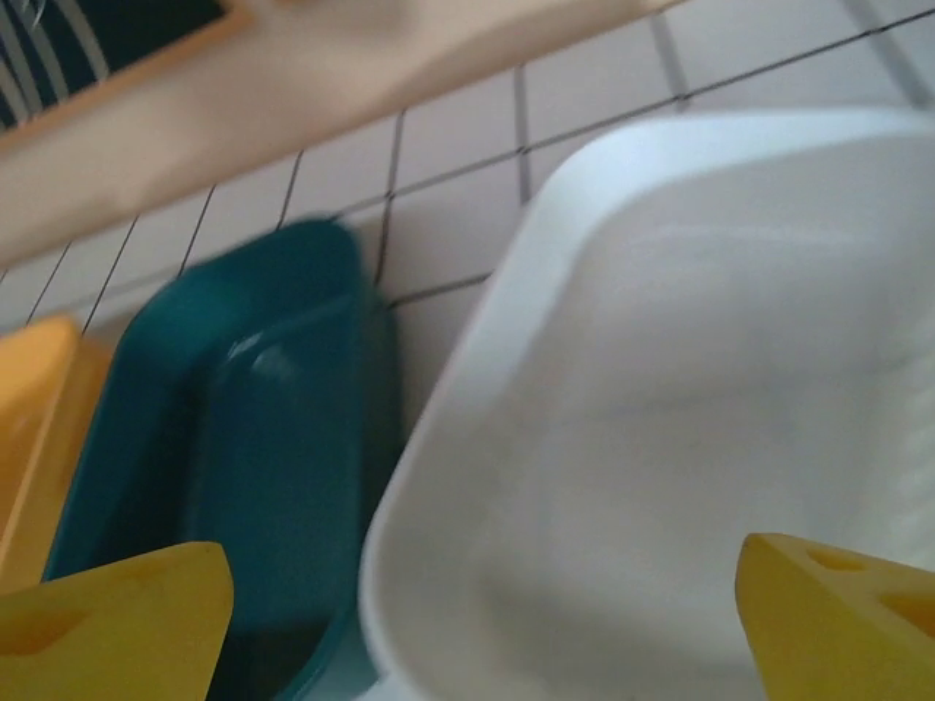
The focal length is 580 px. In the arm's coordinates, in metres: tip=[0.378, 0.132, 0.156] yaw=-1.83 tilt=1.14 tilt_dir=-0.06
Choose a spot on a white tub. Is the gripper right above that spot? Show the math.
White tub: at (693, 364)
Spot straight below the gripper: (642, 679)
Offset right in the image ~ 0.044 m
Offset up in the image ~ 0.118 m
Image right, in the arm's axes = (cos(yaw), sin(yaw)) = (cos(-1.83), sin(-1.83)) = (-0.256, -0.967)
Image up, in the arm's axes = (-sin(yaw), cos(yaw)) = (0.967, -0.256)
Move = offset right * image right + offset up * image up = 0.044 * (-0.256, -0.967) + 0.118 * (0.967, -0.256) = (0.103, -0.073) m
New position = tip + move = (0.378, 0.132) + (0.103, -0.073) = (0.481, 0.059) m
Distance to move = sqrt(0.103**2 + (-0.073)**2) = 0.126 m
Lined up (within 0.02 m)? 0.126 >= 0.02, so no
